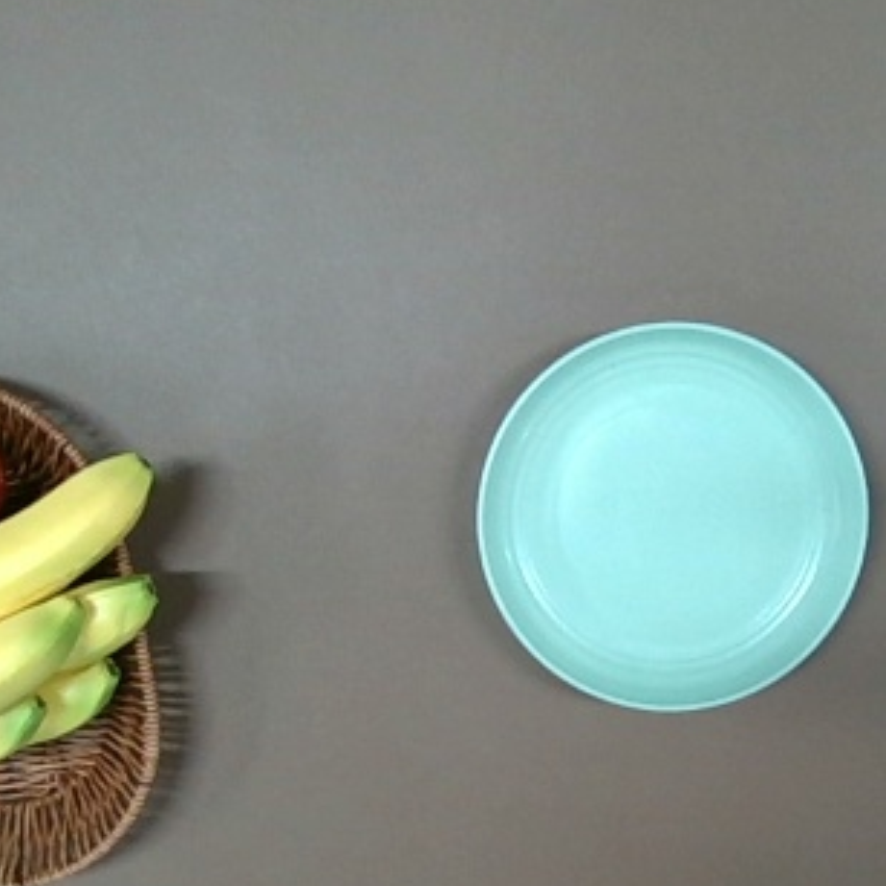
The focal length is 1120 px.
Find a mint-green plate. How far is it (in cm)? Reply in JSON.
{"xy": [673, 497], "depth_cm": 58.6}
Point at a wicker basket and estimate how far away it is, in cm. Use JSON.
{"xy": [33, 818], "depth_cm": 62.0}
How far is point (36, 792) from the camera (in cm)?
62.2
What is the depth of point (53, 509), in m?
0.523
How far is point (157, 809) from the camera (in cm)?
63.1
